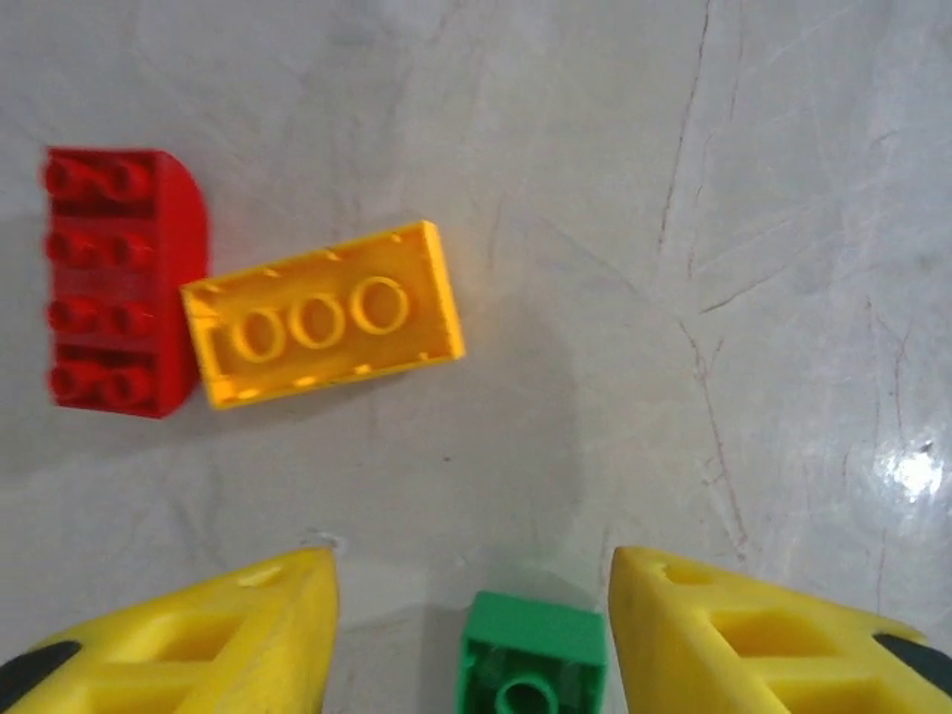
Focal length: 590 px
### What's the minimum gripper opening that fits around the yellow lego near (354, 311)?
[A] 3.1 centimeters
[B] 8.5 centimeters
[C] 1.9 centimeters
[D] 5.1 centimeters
A

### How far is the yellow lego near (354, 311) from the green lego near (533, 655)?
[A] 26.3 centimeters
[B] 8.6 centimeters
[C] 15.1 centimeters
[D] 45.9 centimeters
B

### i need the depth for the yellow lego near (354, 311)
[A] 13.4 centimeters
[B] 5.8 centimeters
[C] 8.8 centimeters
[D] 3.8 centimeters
A

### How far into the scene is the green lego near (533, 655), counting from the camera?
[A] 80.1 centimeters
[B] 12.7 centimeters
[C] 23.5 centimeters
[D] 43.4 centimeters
B

